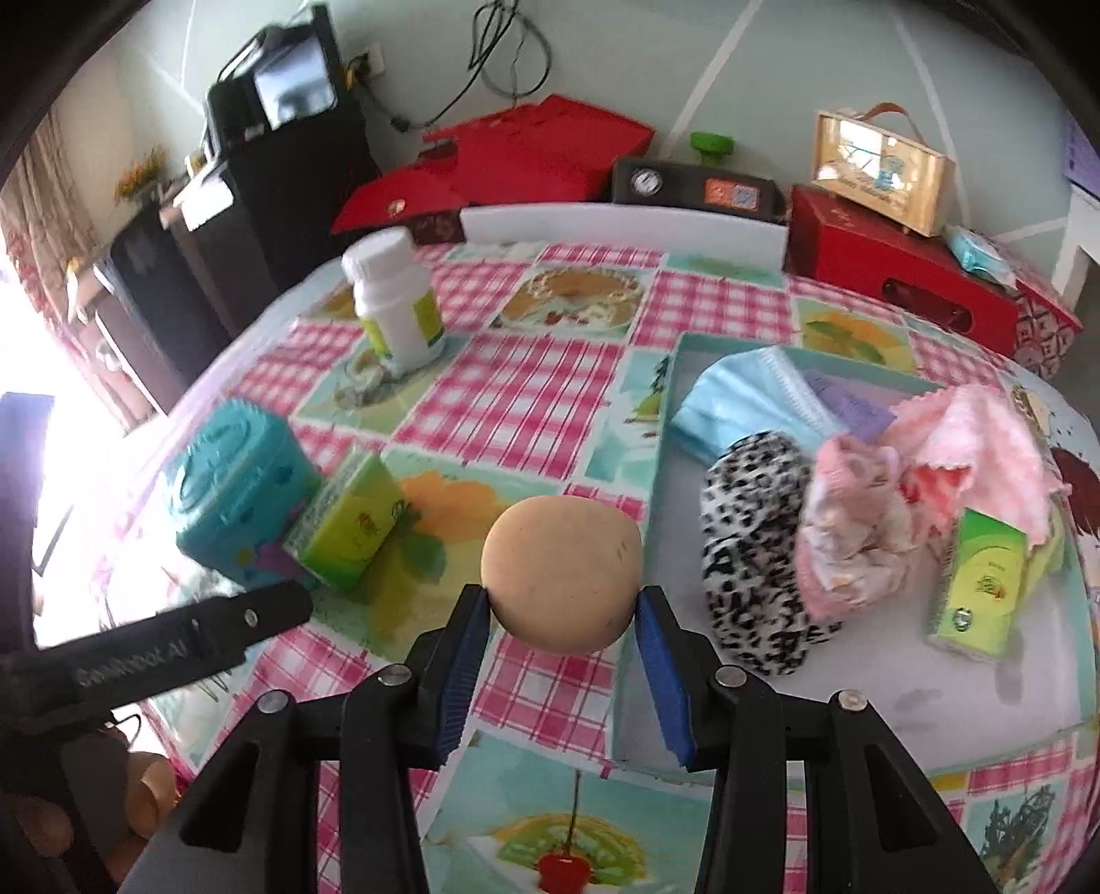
Is the tan round sponge seen at x=561, y=570's width bigger than 10 centimetres?
Answer:
No
please estimate depth for the blue face mask seen at x=742, y=406
[cm]
Answer:
18.7 centimetres, roughly.
Is the teal plastic box seen at x=234, y=489 or the white pill bottle seen at x=394, y=304 the nearer one?
Answer:
The teal plastic box, I think.
What depth would a depth sensor at the camera report for the leopard-print scrunchie seen at x=755, y=584, in cm?
Answer:
14.2 centimetres or so.
What is the distance between the tan round sponge seen at x=561, y=570 and the teal plastic box seen at x=234, y=489, measured point to point, in cm?
Answer:
It's about 14.1 centimetres.
